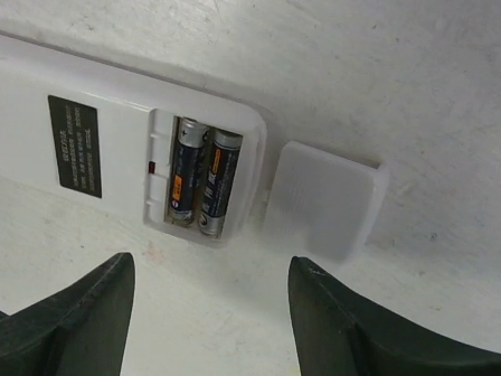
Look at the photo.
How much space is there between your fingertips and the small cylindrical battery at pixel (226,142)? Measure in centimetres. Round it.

about 4 cm

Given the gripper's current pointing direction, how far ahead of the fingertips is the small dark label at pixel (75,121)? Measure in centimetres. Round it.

about 3 cm

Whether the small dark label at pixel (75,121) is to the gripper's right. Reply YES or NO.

NO

